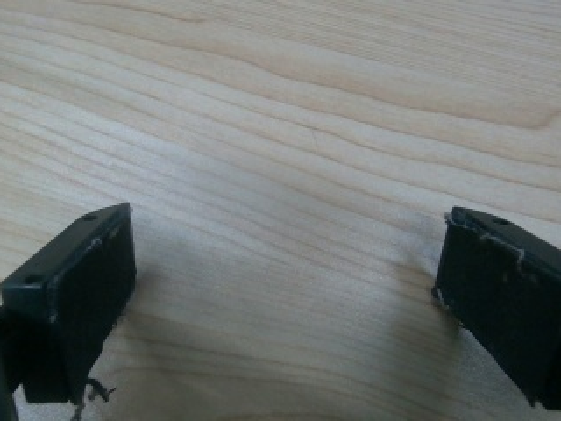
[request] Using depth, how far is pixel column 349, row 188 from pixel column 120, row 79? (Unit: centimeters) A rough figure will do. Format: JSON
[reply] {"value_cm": 10}
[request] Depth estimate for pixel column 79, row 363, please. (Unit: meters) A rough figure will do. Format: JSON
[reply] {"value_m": 0.07}
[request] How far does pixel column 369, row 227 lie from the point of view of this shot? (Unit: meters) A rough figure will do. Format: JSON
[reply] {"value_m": 0.14}
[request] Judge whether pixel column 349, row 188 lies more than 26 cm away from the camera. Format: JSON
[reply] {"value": false}
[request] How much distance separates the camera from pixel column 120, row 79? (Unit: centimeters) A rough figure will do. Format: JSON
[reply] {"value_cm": 15}
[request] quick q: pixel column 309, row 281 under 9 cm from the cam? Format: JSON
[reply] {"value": false}
